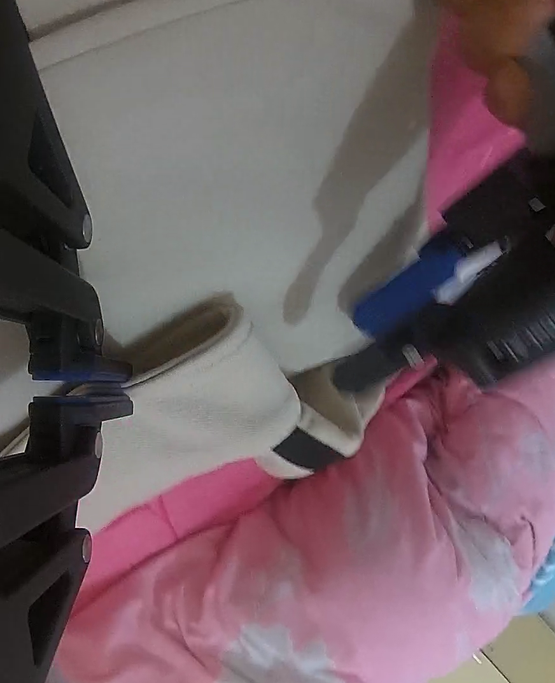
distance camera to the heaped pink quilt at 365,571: 0.285 meters
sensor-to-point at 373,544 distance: 0.294 meters
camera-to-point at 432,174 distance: 0.222 meters
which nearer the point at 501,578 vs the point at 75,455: the point at 75,455
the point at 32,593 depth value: 0.058 meters
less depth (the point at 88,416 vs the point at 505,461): the point at 88,416
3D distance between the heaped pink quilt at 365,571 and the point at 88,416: 0.252 meters
